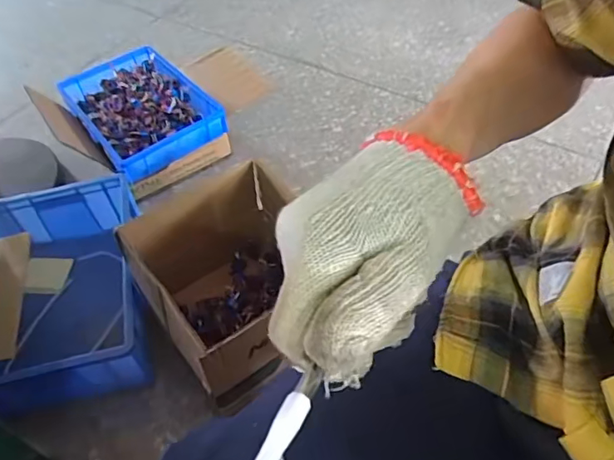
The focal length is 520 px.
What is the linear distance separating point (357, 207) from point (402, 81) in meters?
1.451

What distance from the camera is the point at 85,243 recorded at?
1264mm

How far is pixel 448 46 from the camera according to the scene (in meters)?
1.679

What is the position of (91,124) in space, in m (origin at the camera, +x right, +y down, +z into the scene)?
(-0.550, -0.270, 1.305)

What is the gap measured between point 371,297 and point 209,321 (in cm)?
87.3

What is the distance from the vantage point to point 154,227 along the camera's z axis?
37.60 inches

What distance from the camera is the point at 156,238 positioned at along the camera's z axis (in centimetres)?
97.2

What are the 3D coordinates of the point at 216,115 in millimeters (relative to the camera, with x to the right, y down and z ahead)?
(-219, -278, 1243)

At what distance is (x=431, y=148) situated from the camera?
0.261 metres

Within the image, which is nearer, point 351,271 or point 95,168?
point 351,271

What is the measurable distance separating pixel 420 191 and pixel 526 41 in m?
0.182

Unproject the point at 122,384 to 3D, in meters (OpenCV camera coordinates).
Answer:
(-0.354, 0.296, 0.983)

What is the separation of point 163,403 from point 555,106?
899mm

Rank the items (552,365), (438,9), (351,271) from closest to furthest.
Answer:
1. (351,271)
2. (552,365)
3. (438,9)

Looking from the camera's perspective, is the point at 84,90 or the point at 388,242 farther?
the point at 84,90

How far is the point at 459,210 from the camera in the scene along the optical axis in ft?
0.839

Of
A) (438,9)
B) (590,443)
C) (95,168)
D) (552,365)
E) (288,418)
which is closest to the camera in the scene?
(288,418)

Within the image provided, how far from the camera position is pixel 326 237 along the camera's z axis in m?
0.234

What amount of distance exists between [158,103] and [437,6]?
1060 mm

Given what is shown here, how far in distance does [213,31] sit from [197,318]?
1171 mm

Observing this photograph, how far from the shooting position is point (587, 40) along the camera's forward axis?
34.7cm

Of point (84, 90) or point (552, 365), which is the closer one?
point (552, 365)

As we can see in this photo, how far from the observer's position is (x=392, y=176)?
25.1 centimetres
